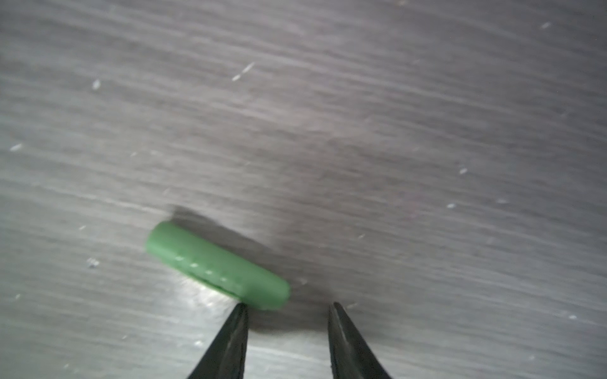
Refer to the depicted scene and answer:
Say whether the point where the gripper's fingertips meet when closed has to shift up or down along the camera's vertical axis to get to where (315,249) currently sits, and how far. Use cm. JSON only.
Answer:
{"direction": "up", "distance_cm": 2.7}

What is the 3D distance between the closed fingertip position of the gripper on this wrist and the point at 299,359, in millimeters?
26

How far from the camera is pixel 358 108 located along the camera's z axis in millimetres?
85

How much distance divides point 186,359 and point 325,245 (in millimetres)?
84

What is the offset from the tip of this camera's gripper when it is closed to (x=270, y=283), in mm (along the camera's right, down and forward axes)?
(-7, -15, -6)

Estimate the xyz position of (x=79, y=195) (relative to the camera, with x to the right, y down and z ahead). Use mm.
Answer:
(-90, 1, 90)

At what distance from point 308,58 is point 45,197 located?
0.403ft

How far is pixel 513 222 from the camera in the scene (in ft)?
0.30

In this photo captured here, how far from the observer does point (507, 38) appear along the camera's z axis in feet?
0.27

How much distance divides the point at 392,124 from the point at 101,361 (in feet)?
0.55

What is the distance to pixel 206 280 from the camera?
0.09 meters

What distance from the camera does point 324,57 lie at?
0.08m

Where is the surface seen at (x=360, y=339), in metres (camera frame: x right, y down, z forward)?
(0.024, 0.046, 0.070)

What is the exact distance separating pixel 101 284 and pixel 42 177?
49mm

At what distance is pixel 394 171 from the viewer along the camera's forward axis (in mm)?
89

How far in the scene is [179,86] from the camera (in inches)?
3.32

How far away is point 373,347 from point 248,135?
108 millimetres

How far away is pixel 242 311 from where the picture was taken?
0.283ft

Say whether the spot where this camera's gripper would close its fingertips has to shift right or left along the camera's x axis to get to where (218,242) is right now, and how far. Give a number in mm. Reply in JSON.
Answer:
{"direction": "left", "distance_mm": 30}

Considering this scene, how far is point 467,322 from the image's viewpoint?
9.8cm

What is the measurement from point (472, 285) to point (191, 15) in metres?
0.16

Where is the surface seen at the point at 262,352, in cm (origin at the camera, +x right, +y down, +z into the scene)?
(-1.3, 7.2, 10.1)
